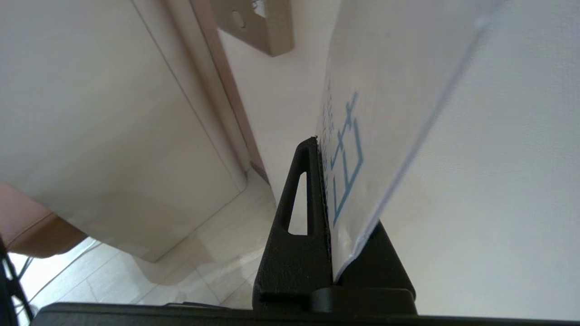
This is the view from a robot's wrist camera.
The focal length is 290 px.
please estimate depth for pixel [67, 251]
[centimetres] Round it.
78 cm
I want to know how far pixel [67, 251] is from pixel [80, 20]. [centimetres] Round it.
63 cm
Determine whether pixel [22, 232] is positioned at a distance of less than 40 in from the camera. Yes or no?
yes
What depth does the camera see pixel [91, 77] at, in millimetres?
516 mm
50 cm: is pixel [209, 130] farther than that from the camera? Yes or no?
yes
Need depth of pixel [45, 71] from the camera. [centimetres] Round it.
46 cm
